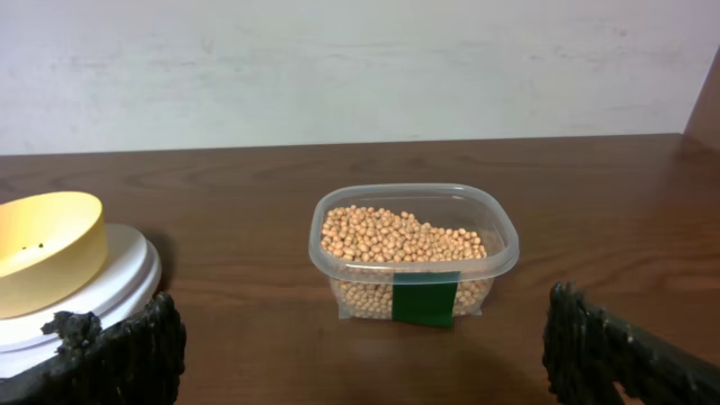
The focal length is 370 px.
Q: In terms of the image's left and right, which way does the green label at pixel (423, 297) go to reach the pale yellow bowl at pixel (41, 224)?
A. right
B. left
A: B. left
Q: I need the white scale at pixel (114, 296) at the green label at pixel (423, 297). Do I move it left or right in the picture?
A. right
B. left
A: A. right
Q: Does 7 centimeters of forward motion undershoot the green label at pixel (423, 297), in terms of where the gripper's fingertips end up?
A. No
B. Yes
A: B. Yes
